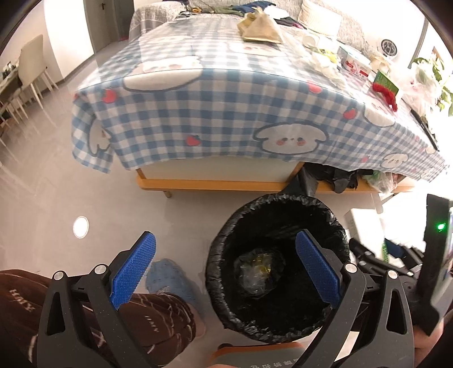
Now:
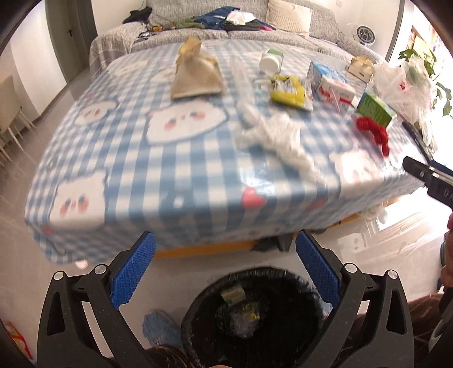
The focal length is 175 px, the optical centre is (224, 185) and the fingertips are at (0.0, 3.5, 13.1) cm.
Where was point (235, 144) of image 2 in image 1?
[296, 65]
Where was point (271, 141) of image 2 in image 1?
[320, 65]
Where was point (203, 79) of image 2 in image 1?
[268, 33]
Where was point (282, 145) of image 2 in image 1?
[327, 72]
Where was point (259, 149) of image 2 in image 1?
[311, 71]
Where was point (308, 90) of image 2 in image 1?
[338, 59]
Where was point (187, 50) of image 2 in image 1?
[256, 13]
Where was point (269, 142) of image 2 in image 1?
[318, 67]
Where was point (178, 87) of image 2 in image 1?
[249, 33]
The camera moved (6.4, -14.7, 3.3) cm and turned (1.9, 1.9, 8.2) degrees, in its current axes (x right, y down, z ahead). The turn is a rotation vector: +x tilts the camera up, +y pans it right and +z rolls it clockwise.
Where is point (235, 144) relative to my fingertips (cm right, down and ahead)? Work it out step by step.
Same point in image 1: (296, 65)
Lens distortion: too large to triangulate
Depth by eye ≈ 17.9 cm
Right of the camera = (x − centre x) × depth ÷ focal length = (235 − 224) × 17.9 ÷ 175 = 1.1 cm
Down from the camera = (y − centre y) × depth ÷ focal length = (144 − 185) × 17.9 ÷ 175 = -4.2 cm
From the fingertips = (right, down, depth) − fingertips = (1.1, -4.2, 17.9) − (0.0, 3.5, 13.1) = (1.1, -7.7, 4.8) cm
If I closed now, would that point be between the fingertips? no
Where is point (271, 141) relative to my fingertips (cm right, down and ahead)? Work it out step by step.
Same point in image 1: (320, 65)
Lens distortion: too large to triangulate
Depth by eye ≈ 16.0 cm
Right of the camera ≈ 4.4 cm
Down from the camera ≈ -4.3 cm
From the fingertips = (right, down, depth) − fingertips = (4.4, -4.3, 16.0) − (0.0, 3.5, 13.1) = (4.4, -7.8, 2.9) cm
If I closed now, would that point be between the fingertips? no
